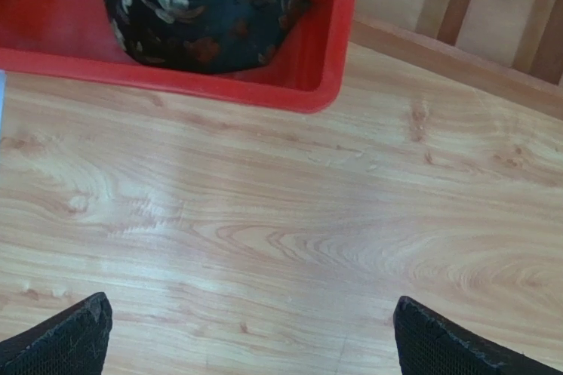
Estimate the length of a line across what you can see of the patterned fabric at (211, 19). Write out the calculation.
True size ≈ 13.6 cm
Opposite edges: (110, 19), (299, 19)
Size in pixels = 299 - 110 = 189 px
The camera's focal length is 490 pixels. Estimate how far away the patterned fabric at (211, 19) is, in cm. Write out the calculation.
Depth = focal length * true size / size in pixels = 490 * 13.6 / 189 = 35.3 cm
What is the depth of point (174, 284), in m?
0.41
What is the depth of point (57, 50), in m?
0.36
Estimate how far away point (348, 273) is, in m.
0.42
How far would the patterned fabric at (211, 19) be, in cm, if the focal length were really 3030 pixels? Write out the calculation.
Depth = focal length * true size / size in pixels = 3030 * 13.6 / 189 = 218.0 cm
